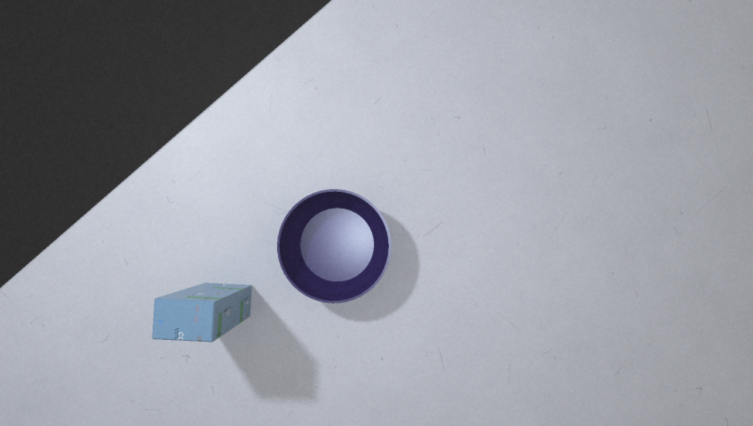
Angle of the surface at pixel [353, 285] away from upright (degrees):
27
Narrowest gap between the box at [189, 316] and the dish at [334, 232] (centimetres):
3.4
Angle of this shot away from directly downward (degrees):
2
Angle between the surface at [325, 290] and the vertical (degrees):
24
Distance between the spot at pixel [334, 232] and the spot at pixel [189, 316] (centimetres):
13.5
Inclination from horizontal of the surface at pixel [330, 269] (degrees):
0
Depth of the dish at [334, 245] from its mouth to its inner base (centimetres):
3.0
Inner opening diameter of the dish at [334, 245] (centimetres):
8.2
